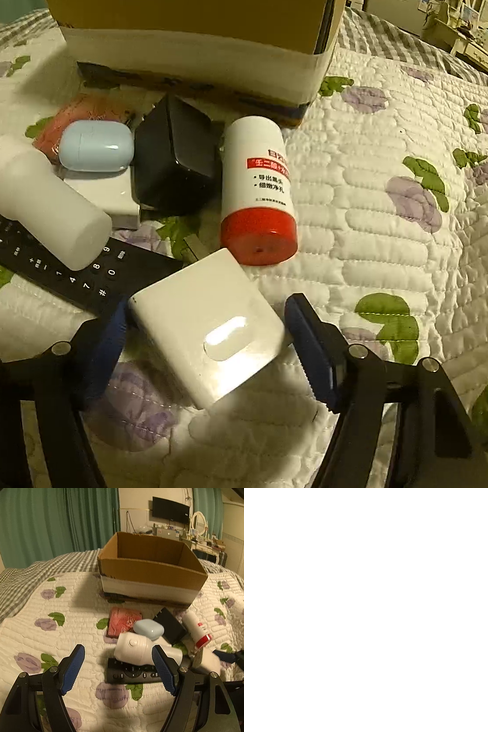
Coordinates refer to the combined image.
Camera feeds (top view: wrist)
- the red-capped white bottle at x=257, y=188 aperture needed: 0.03 m
